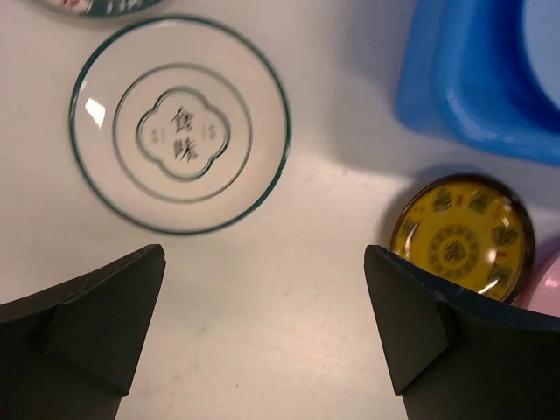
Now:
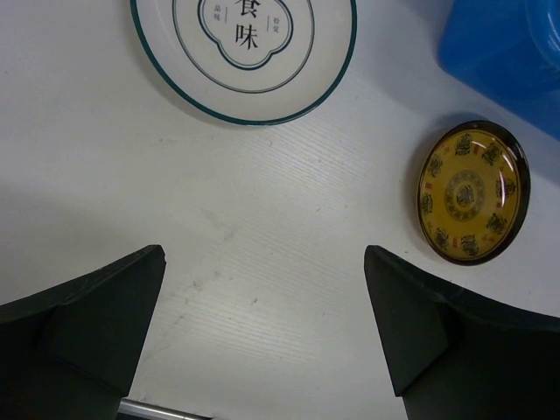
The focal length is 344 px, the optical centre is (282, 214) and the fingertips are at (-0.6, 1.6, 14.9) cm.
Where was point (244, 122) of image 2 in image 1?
[193, 233]
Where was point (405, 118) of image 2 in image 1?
[368, 186]
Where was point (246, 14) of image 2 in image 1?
[181, 129]
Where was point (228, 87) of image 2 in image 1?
[176, 201]
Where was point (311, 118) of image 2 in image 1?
[262, 210]
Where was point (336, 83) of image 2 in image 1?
[279, 174]
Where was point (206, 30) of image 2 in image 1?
[148, 152]
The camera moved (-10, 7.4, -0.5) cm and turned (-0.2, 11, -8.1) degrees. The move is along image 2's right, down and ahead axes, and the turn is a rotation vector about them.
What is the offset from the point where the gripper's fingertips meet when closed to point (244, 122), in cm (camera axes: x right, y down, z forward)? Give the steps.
Same point in image 1: (193, 233)
Lens distortion: small
Without the rotation = (193, 233) rotated by (0.2, -11, 8.1) degrees = (116, 215)
Disparity in x = 116 - 244 = -128 px
Pixels from centre = 116 - 282 = -166 px
Depth = (focal length * move right - pixels from centre * move ahead) / disparity = (344 * (-10) - (-166) * (-0.5)) / (-128) = (-3440 - 83) / (-128) = -3523 / (-128) = 27.5 cm
Right of the camera = (x - centre x) * depth / focal length = (244 - 282) * 27.5 / 344 = -3.0 cm
Down from the camera = (y - centre y) * depth / focal length = (122 - 214) * 27.5 / 344 = -7.4 cm
From the fingertips = (right, down, depth) - fingertips = (-3.0, -7.4, 27.5) - (-0.6, 1.6, 14.9) = (-2.4, -9.0, 12.6) cm
Between the fingers? no
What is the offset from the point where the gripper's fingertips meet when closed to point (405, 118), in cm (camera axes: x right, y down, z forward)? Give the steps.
Same point in image 1: (368, 186)
Lens distortion: small
Without the rotation = (368, 186) rotated by (0.2, -11, 8.1) degrees = (304, 193)
Disparity in x = 304 - 405 = -101 px
Pixels from centre = 304 - 282 = 22 px
Depth = (focal length * move right - pixels from centre * move ahead) / disparity = (344 * (-10) - 22 * (-0.5)) / (-101) = (-3440 - (-11)) / (-101) = -3429 / (-101) = 34.0 cm
Right of the camera: about 12.3 cm
Down from the camera: about -9.6 cm
From the fingertips = (right, down, depth) - fingertips = (12.3, -9.6, 34.0) - (-0.6, 1.6, 14.9) = (12.9, -11.2, 19.1) cm
Between the fingers? no
